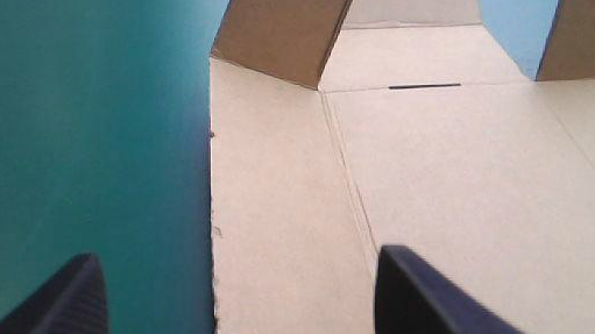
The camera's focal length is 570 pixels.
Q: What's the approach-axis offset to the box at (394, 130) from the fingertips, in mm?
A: The box at (394, 130) is 307 mm ahead.
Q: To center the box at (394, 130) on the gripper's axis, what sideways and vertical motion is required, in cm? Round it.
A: It's 12 cm right and 8 cm down.
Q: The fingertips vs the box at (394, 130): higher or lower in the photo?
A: The fingertips are lower in the photo.
